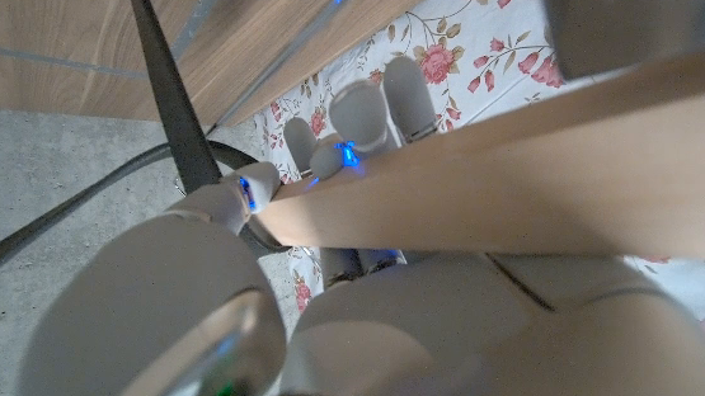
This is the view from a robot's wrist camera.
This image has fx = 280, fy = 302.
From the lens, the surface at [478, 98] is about 41.5 centimeters away.
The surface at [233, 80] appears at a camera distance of 58.1 centimeters.
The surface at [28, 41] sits 37.6 centimeters from the camera.
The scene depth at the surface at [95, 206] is 60.5 centimeters.
